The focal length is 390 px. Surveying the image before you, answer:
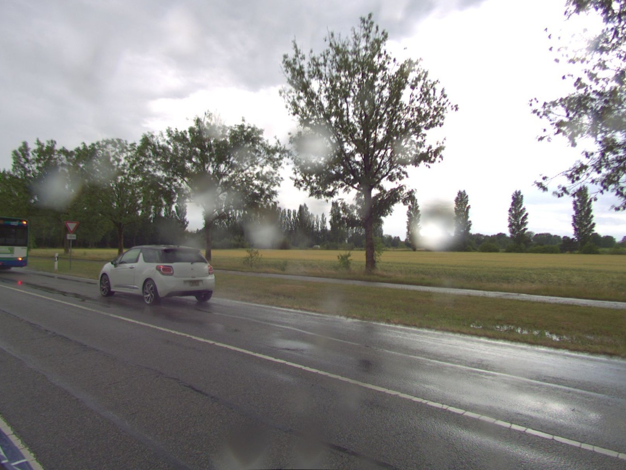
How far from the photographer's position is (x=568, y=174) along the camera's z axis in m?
13.4

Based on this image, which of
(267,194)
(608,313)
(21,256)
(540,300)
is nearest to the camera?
(608,313)

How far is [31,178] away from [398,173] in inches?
1746

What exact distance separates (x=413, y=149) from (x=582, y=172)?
6.98 meters

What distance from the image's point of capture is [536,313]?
942cm

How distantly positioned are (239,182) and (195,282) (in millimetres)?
20524

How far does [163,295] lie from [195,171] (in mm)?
19971

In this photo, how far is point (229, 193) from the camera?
28.1 meters

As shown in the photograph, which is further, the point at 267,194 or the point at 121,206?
the point at 121,206

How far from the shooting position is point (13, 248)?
18.3m

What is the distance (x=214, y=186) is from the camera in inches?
967

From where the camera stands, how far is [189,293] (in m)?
8.20

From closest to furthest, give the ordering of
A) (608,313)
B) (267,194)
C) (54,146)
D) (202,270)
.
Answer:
(202,270), (608,313), (267,194), (54,146)

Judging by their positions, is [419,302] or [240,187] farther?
[240,187]

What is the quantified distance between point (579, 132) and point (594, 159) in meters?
1.69

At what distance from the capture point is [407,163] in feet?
63.5

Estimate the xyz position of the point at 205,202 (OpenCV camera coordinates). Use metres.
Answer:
(-7.76, -2.27, 27.84)

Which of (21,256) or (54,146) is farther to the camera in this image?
(54,146)

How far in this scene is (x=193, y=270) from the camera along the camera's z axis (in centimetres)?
843

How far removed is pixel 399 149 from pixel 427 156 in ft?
4.85

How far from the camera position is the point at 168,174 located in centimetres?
3066

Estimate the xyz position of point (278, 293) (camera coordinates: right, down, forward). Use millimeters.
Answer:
(-1189, 1929, 13279)

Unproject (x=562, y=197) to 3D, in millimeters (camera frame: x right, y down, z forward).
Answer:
(8568, -1268, 13828)
